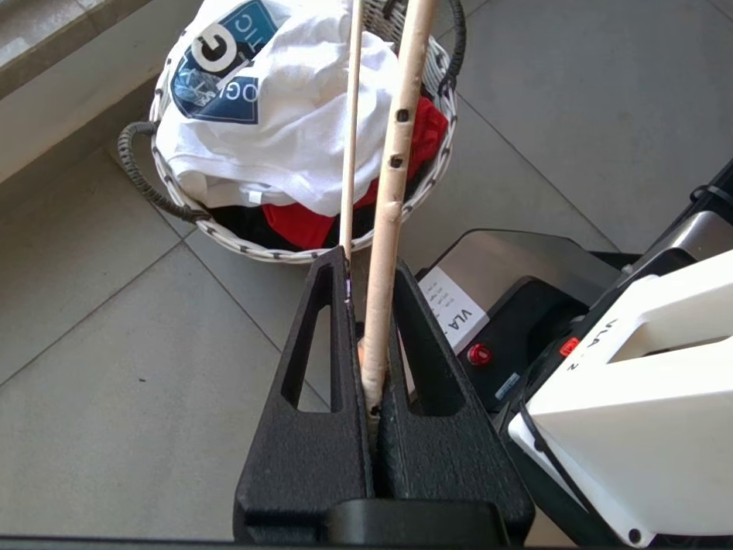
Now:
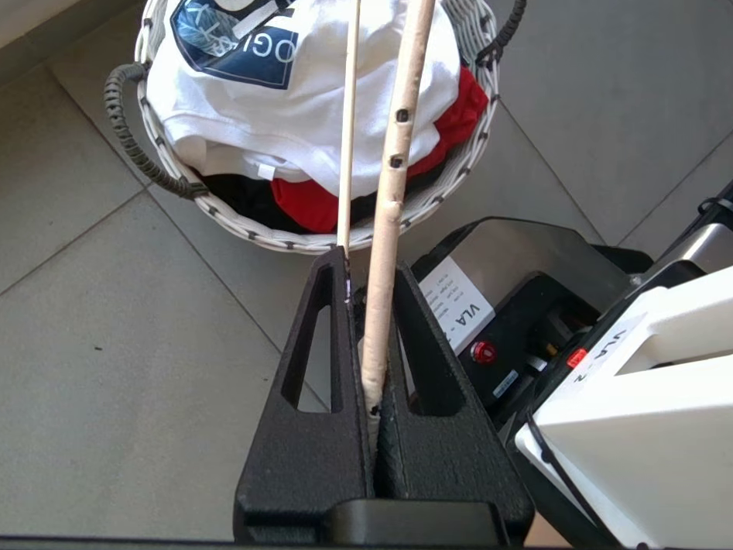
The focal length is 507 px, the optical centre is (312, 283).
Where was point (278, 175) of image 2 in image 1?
[266, 199]
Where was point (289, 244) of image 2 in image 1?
[275, 254]
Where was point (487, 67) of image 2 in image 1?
[445, 95]
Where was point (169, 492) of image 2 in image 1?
[205, 516]
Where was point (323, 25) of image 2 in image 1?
[277, 69]
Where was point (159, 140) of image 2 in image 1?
[167, 178]
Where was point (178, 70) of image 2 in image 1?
[179, 122]
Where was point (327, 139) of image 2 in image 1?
[300, 164]
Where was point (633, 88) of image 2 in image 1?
[641, 114]
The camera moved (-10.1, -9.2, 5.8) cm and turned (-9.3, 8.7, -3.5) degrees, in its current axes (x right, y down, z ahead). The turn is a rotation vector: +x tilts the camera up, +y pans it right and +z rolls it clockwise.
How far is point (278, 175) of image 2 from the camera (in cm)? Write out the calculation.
Match in image 1: (266, 199)
Lens distortion: small
Without the rotation = (266, 199) rotated by (9.3, -8.7, 3.5) degrees = (191, 102)
Parallax in x = 191 − 278 = -87 px
Pixels from centre = 191 − 312 = -121 px
Depth = (focal length × move right − pixels from centre × move ahead) / parallax = (507 × (-10.1) − (-121) × 5.8) / (-87) = (-5120.7 − (-701.8)) / (-87) = -4418.9 / (-87) = 50.8 cm
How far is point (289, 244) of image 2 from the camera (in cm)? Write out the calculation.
Match in image 1: (275, 254)
Lens distortion: small
Without the rotation = (275, 254) rotated by (9.3, -8.7, 3.5) degrees = (199, 163)
Parallax in x = 199 − 289 = -90 px
Pixels from centre = 199 − 312 = -113 px
Depth = (focal length × move right − pixels from centre × move ahead) / parallax = (507 × (-10.1) − (-113) × 5.8) / (-90) = (-5120.7 − (-655.4)) / (-90) = -4465.3 / (-90) = 49.6 cm
